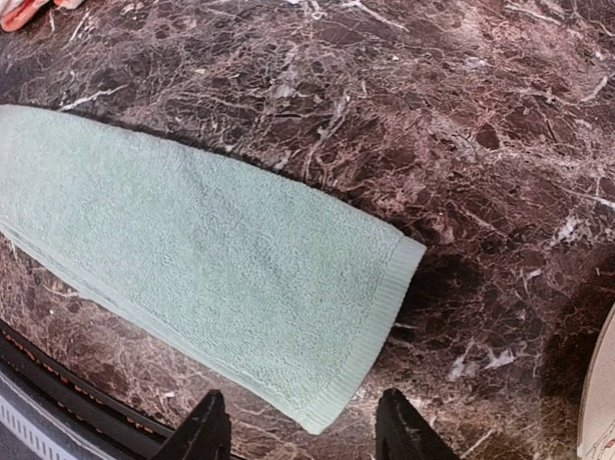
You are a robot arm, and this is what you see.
Operator: What distance separates the spot at [161, 311] from the camera?
Robot: approx. 20.9 centimeters
Operator: How far does the spot at [56, 265] lie from the point of view of this shot?
Robot: approx. 23.3 centimeters
Operator: Judging by depth only, is the spot at [74, 12] nearer to the viewer than the spot at [217, 68]? Return a boolean.
Robot: false
Operator: Is the spot at [452, 113] less than 40 centimeters away from where the picture was taken? Return a boolean.
Robot: true
Operator: More than 9.3 centimeters between the camera and the spot at [561, 209]? Return a boolean.
Robot: true
Operator: How far back from the lens is the spot at [120, 332]?
Robot: approx. 21.7 centimeters
Operator: Now find how far the spot at [561, 209] is from the spot at [120, 332].
Robot: approx. 31.1 centimeters
